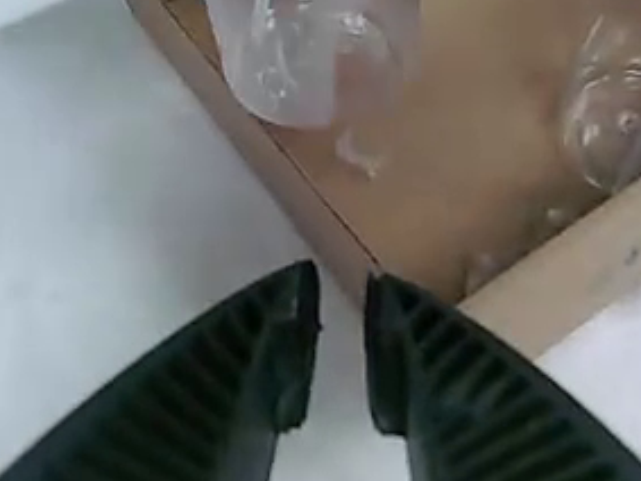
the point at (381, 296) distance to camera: 0.13 m.
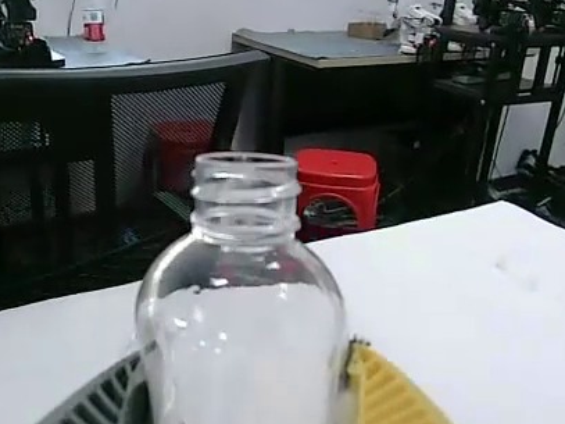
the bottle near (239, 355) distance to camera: 0.11 m.
